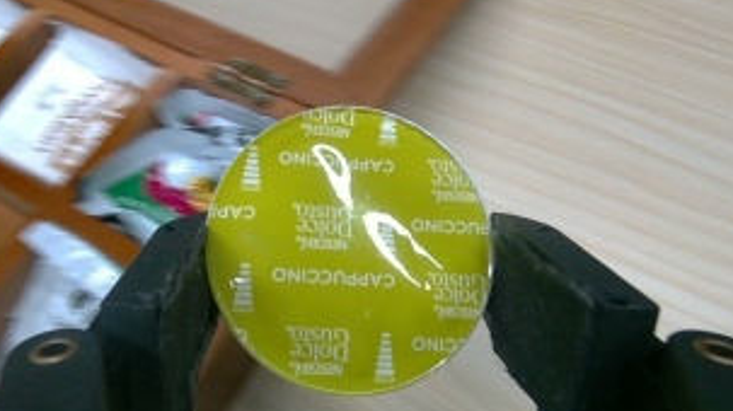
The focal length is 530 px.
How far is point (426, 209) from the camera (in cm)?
8.5
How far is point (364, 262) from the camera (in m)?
0.09
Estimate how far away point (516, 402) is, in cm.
17.1
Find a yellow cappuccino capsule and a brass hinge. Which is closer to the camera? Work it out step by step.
Yellow cappuccino capsule: at (349, 242), depth ≈ 8.5 cm
Brass hinge: at (243, 76), depth ≈ 17.4 cm
Compare the depths: 8.5 < 17.4
Closer: yellow cappuccino capsule
